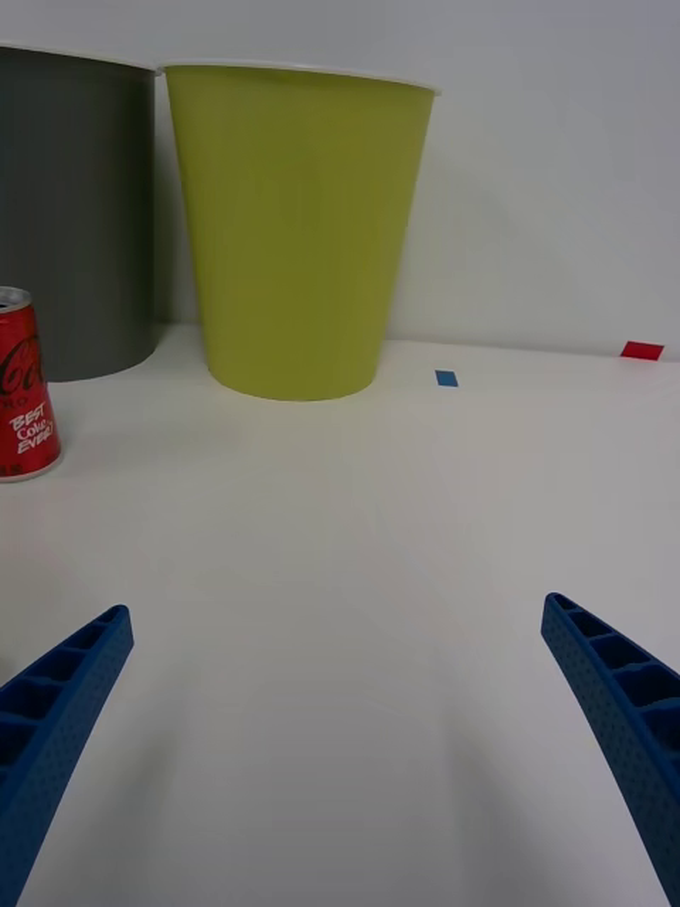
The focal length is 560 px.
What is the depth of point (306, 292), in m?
0.41
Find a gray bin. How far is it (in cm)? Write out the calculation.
Position in the image: (77, 159)
Endpoints: (77, 57), (77, 379)
Size in the image = 379 - 57 = 322 px
Physical size: about 22.6 cm
Distance = focal length * physical size / size in the image = 560 * 22.6 / 322 = 39.3 cm
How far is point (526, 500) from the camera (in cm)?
36.0
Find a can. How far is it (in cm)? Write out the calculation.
Position in the image: (29, 435)
Endpoints: (30, 296), (30, 476)
Size in the image = 476 - 296 = 180 px
Physical size: about 10.6 cm
Distance = focal length * physical size / size in the image = 560 * 10.6 / 180 = 33.0 cm
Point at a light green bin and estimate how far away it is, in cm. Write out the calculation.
Position in the image: (298, 216)
Endpoints: (264, 395), (300, 70)
Size in the image = sqrt((300 - 264)^2 + (395 - 70)^2) = 327 px
Physical size: about 22.6 cm
Distance = focal length * physical size / size in the image = 560 * 22.6 / 327 = 38.7 cm
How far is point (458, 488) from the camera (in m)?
0.37
